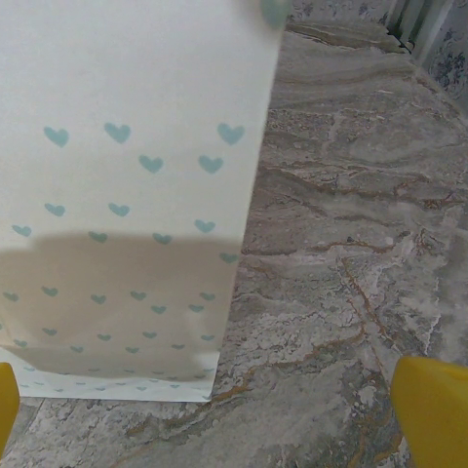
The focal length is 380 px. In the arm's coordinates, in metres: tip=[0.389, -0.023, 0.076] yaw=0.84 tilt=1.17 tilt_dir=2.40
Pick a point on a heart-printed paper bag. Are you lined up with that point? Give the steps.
Heart-printed paper bag: at (74, 195)
Where the gripper would land if it went straight down: (200, 441)
Error right in the picture ≈ -0.023 m
Error up in the picture ≈ 0.009 m
Picture right, in the arm's axes = (cos(yaw), sin(yaw)) = (cos(0.84), sin(0.84)) = (0.667, 0.745)
Picture up, in the arm's axes = (-sin(yaw), cos(yaw)) = (-0.745, 0.667)
Move = error right · picture right + error up · picture up = -0.023 · (0.667, 0.745) + 0.009 · (-0.745, 0.667) = (-0.022, -0.011) m
New position = tip + move = (0.389, -0.023) + (-0.022, -0.011) = (0.367, -0.034) m
Distance to move = √((-0.022)² + (-0.011)²) = 0.025 m
Lined up (within 0.02 m)? 0.025 ≥ 0.02, so no
